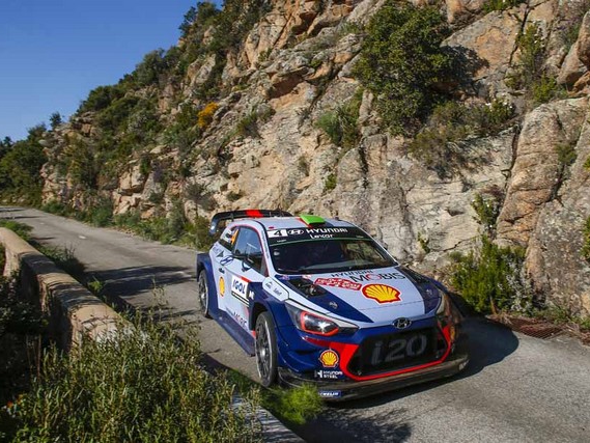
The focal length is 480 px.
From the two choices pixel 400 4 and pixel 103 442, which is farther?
pixel 400 4

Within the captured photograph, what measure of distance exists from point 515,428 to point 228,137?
1830cm

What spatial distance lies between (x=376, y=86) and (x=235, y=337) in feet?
28.4

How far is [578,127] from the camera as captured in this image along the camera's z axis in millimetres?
8366

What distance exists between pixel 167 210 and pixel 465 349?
64.3ft

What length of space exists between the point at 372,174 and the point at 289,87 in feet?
28.0

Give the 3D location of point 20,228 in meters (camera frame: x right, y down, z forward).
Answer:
(-11.52, 0.30, 20.15)

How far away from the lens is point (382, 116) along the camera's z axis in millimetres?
12313

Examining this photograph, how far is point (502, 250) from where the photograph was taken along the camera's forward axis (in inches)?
305

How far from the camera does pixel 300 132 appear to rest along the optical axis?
17535mm

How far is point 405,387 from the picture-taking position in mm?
4742

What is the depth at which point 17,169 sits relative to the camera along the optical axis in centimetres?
4908

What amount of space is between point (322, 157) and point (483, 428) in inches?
473

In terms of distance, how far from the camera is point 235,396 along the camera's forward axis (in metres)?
4.06

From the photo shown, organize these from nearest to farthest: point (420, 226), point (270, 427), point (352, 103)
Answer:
point (270, 427), point (420, 226), point (352, 103)

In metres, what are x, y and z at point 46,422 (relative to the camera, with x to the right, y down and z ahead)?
(-1.40, 1.13, 2.70)

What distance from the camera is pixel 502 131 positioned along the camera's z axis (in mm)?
10391

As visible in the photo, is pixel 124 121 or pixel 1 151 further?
pixel 1 151

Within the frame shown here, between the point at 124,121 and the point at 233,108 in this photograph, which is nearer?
the point at 233,108

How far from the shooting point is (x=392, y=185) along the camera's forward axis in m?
11.3

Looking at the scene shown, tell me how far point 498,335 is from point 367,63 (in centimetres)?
848

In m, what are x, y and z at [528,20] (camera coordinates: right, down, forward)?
(5.74, -4.96, 12.02)

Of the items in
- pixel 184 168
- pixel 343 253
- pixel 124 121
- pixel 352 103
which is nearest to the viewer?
pixel 343 253
